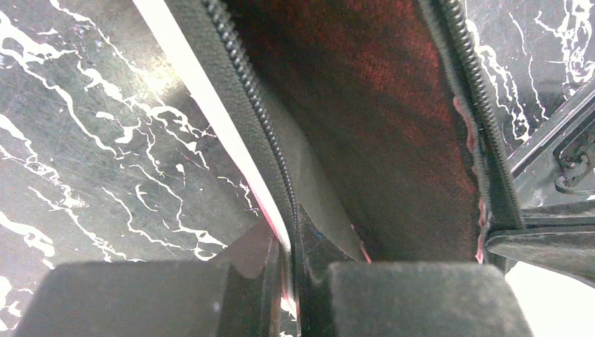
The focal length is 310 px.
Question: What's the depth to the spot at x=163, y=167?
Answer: 0.253 metres, roughly.

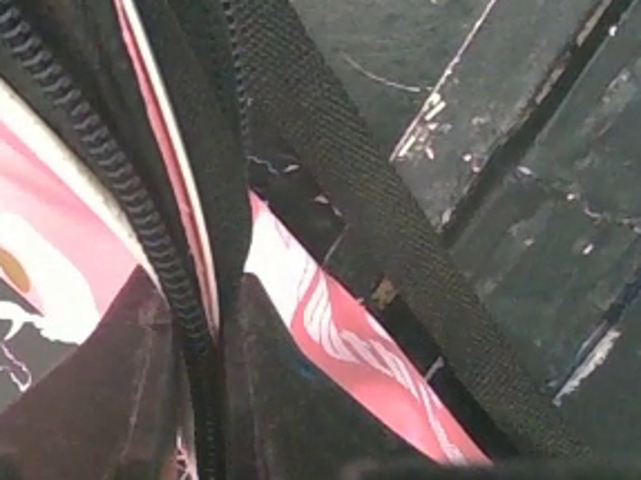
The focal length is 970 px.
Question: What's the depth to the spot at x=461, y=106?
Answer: 0.291 metres, roughly.

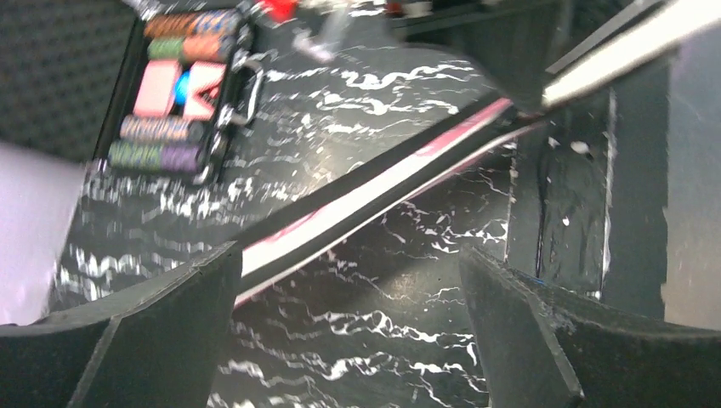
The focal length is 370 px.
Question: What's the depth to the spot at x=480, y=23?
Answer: 0.220 metres, roughly.

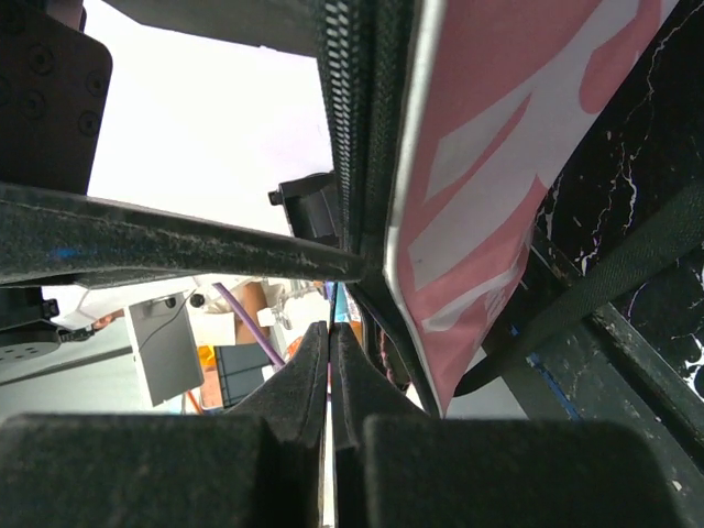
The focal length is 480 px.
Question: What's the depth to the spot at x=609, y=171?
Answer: 0.244 metres, roughly.

